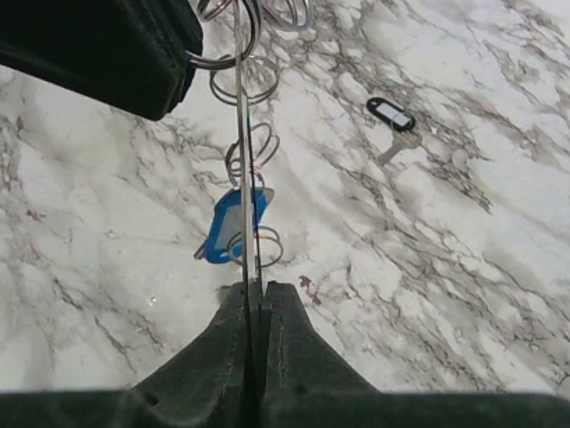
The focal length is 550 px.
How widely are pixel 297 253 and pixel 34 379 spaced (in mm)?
191

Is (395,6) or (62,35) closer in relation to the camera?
(62,35)

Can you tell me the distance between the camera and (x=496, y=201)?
0.45 meters

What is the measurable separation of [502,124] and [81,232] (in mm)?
377

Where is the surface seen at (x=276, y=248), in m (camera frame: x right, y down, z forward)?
(-0.006, 0.026, 0.402)

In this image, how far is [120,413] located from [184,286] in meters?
0.35

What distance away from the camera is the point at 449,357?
372 mm

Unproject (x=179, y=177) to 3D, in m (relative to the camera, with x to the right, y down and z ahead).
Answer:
(-0.082, -0.028, 0.425)

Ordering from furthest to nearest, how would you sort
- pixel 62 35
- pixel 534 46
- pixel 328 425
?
pixel 534 46 → pixel 62 35 → pixel 328 425

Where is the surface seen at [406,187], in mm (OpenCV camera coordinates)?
(100, -22, 448)

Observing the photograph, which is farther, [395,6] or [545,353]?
[395,6]

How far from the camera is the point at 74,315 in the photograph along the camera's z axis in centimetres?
35.6

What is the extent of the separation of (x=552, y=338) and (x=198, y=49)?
1.235 ft

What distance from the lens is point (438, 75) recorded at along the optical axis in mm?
529

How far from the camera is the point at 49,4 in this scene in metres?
0.09

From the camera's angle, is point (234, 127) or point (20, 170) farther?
point (234, 127)

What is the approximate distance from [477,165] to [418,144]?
54 mm

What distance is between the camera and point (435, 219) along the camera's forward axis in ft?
1.43

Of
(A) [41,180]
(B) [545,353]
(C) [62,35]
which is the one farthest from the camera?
(A) [41,180]

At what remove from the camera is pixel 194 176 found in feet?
1.40

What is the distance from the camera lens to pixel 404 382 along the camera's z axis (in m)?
0.36

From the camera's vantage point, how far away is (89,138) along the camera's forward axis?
435 millimetres

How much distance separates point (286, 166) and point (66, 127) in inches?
7.04
